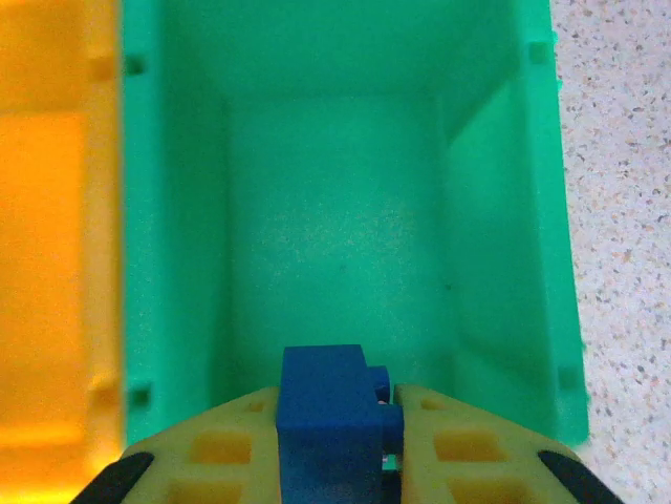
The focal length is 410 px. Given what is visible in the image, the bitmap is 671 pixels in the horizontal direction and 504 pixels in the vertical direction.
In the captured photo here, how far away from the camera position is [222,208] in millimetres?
165

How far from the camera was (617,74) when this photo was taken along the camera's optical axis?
0.632 feet

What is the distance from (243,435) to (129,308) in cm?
5.5

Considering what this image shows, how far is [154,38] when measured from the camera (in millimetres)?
111

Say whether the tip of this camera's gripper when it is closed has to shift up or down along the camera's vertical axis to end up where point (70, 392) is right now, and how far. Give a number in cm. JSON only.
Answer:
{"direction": "down", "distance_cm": 2.5}

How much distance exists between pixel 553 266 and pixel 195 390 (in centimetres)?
10.9

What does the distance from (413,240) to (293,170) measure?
0.206ft

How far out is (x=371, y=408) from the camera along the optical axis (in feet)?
0.243

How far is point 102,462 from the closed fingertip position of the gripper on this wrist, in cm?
6.5

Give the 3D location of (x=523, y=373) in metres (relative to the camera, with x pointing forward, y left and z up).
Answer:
(0.124, -0.057, -0.036)

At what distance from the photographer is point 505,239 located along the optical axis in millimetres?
130

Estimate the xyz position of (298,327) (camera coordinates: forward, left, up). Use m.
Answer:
(0.181, 0.017, -0.031)

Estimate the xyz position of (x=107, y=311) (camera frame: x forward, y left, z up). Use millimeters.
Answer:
(107, 60, -14)

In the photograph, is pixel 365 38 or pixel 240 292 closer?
pixel 365 38

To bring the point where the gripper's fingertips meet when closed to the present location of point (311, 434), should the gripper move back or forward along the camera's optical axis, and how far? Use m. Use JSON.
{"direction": "back", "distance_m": 0.024}

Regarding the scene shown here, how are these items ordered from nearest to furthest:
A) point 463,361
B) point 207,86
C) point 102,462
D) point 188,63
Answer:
point 102,462
point 188,63
point 207,86
point 463,361

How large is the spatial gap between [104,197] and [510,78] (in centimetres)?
12.1

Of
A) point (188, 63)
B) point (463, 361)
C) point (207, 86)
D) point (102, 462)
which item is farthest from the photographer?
point (463, 361)

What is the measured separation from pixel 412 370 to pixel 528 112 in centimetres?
11.4

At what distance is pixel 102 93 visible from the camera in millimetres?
111

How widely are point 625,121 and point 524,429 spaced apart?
0.186 metres

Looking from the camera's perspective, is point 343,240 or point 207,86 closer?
point 207,86

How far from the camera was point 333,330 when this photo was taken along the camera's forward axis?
181mm

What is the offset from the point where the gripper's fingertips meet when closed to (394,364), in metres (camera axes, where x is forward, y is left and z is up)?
(0.087, -0.024, -0.013)

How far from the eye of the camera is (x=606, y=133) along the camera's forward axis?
191 millimetres

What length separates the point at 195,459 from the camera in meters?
0.063

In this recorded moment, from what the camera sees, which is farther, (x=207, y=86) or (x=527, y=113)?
(x=207, y=86)
